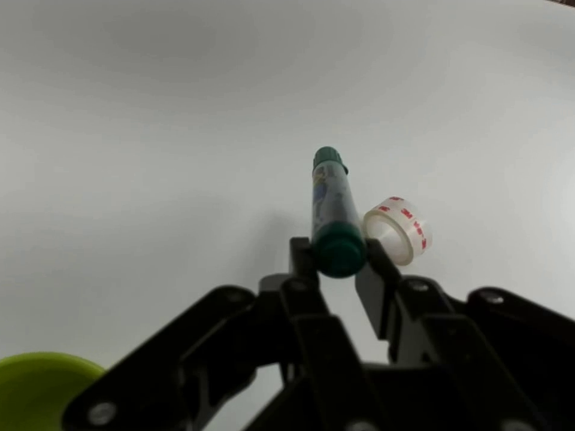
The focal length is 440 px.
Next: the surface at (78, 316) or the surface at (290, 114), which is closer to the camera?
surface at (78, 316)

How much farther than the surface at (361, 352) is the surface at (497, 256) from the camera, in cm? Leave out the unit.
5.2

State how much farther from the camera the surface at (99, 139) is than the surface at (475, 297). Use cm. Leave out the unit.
17.5

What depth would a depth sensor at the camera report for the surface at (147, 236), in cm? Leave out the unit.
28.4

